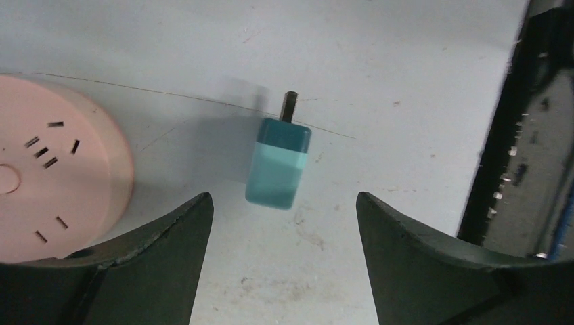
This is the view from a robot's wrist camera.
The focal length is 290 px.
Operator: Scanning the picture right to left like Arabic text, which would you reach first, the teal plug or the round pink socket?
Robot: the teal plug
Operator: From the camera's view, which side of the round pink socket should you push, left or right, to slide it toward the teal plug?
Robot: left
